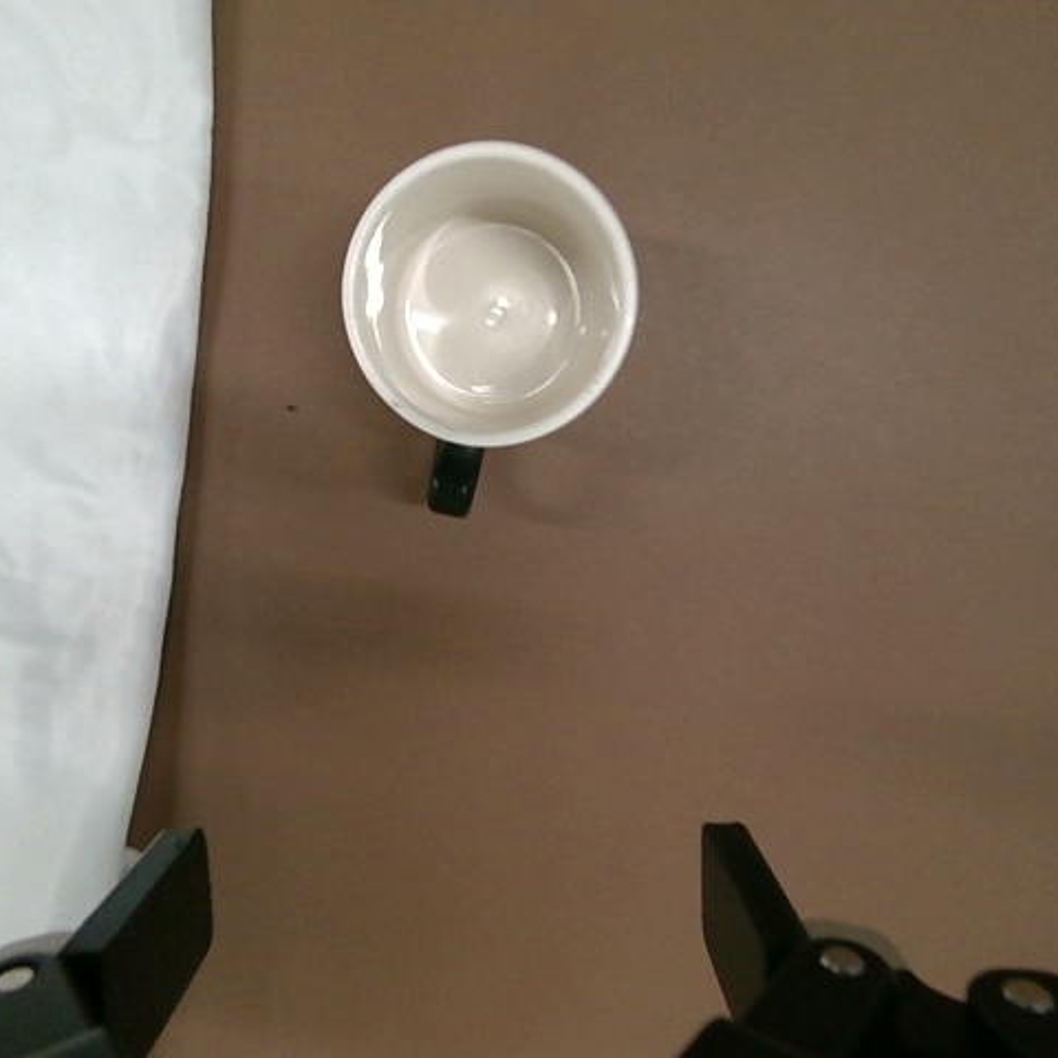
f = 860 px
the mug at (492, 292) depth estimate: 35.1 cm
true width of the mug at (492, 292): 9.6 cm
